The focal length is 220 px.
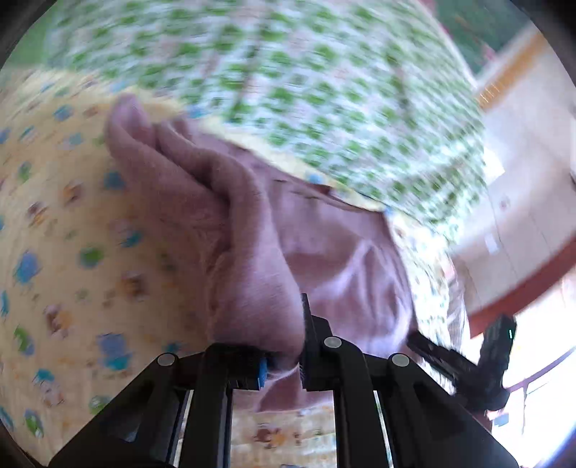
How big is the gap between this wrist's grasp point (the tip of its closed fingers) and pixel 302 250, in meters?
0.116

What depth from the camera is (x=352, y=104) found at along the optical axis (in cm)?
27.3

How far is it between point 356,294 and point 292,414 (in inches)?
6.04

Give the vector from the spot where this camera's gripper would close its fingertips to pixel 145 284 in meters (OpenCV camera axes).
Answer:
(-0.110, -0.001, 0.020)

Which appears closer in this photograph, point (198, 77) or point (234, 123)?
point (198, 77)

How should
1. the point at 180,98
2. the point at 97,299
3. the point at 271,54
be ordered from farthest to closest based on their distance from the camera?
the point at 180,98 > the point at 271,54 > the point at 97,299

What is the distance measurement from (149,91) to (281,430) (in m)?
0.432

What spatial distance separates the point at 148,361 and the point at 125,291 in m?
0.058

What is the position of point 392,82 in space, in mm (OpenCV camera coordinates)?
(167, -243, 243)

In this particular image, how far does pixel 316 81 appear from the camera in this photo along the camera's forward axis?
0.787 feet

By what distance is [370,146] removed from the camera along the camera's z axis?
0.334 m

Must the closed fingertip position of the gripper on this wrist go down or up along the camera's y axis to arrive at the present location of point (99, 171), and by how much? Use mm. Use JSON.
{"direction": "up", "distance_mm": 105}

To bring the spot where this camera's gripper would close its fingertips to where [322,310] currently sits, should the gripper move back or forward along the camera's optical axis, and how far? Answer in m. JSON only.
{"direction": "forward", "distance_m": 0.082}

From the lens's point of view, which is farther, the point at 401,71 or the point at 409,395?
the point at 401,71

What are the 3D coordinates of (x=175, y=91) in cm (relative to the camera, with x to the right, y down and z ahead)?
(-14.8, -20.6, 22.6)

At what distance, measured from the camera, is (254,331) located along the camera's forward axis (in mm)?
74

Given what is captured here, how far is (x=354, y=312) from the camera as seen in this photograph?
0.233 meters

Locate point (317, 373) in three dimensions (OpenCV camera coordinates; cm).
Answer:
(1.1, 4.4, 6.4)

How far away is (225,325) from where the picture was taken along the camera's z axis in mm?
75

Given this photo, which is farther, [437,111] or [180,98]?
[437,111]

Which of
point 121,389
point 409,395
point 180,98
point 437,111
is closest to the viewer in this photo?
point 409,395

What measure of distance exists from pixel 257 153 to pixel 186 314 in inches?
9.03

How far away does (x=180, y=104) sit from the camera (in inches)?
9.24

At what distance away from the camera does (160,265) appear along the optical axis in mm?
161

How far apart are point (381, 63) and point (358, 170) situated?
7.76 inches

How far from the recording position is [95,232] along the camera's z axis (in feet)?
0.462

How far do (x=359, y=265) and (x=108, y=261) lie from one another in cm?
27.2
